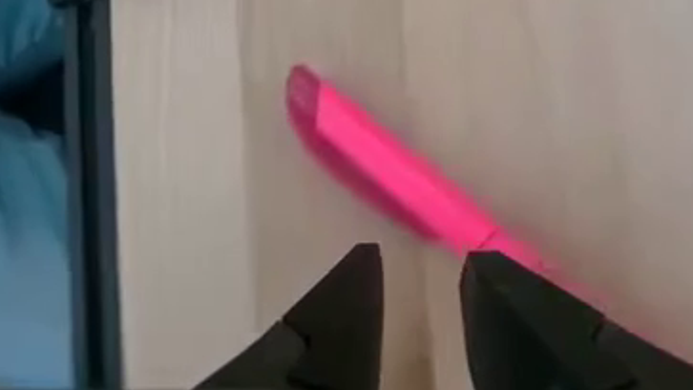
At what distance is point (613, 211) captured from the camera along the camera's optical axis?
0.14m

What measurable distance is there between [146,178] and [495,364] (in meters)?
0.13

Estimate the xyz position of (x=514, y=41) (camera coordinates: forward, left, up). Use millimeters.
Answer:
(144, -40, 37)

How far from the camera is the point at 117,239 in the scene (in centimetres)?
18.7

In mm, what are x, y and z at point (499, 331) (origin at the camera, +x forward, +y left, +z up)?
(83, -20, -18)

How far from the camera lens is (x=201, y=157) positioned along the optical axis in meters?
0.18

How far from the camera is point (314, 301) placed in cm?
8.1

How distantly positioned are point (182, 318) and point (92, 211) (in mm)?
44

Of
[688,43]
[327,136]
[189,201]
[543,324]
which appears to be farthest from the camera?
[189,201]

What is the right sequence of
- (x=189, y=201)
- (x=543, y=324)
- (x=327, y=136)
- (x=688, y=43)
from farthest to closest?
(x=189, y=201) → (x=327, y=136) → (x=688, y=43) → (x=543, y=324)

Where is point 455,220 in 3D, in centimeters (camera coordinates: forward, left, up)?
(14.1, -2.5, -0.6)

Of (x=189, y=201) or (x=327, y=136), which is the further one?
(x=189, y=201)

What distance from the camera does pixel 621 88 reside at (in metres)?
0.14

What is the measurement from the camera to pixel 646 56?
0.437 ft

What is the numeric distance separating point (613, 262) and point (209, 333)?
10.7 centimetres

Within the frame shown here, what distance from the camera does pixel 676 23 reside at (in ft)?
0.43

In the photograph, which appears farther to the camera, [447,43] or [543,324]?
[447,43]

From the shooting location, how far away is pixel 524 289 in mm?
85

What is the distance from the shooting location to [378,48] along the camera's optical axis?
0.514ft

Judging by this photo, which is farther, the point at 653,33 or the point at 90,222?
the point at 90,222

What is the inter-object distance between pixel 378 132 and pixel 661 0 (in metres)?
0.07

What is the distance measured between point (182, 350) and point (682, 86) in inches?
5.71

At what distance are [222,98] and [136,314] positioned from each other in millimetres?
68
